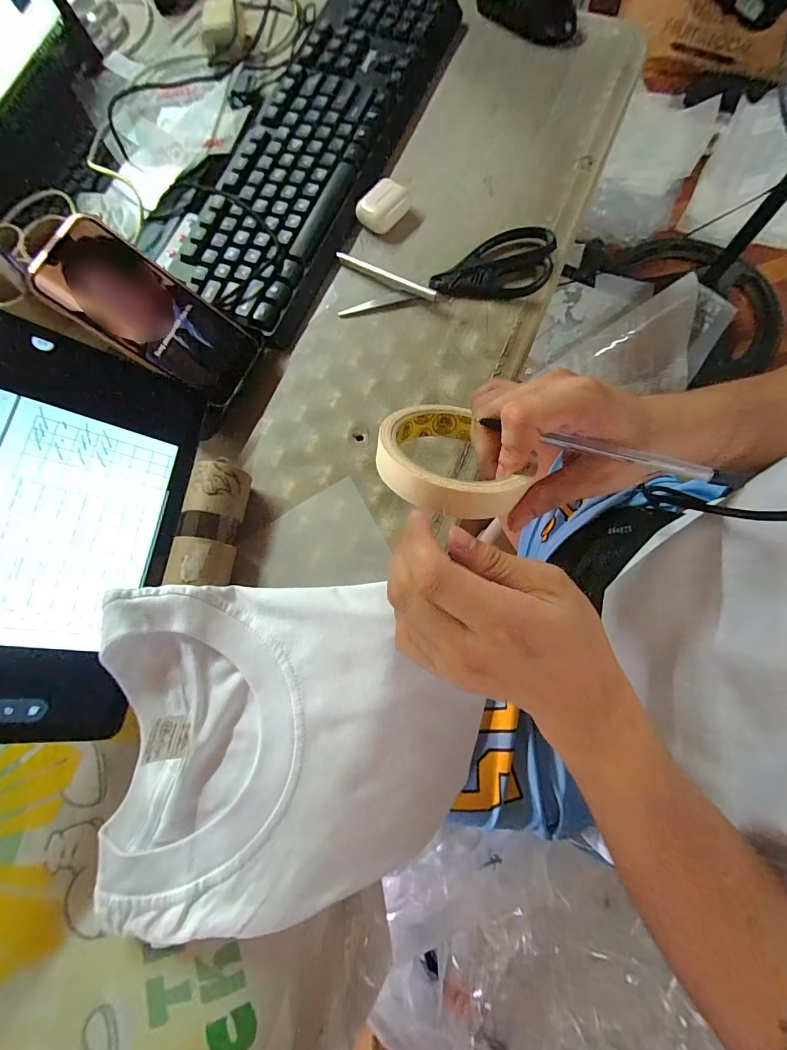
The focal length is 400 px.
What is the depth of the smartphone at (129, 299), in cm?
31.5
